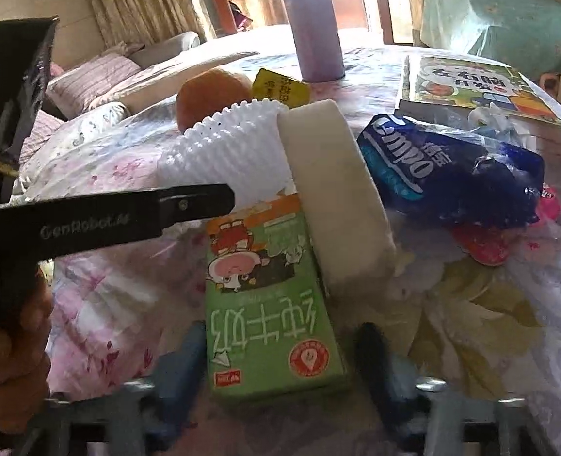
What's the depth of the green milk carton at (271, 304) in this frame? No need to be exact.
Answer: 10 centimetres
What's the depth of the point at (360, 125) in this frame? No need to be exact.
Answer: 24 centimetres
What's the depth of the point at (465, 114) in this frame? No need to be exact.
Answer: 18 centimetres
What's the depth of the point at (122, 314) in this frame? No need to be exact.
Answer: 15 centimetres
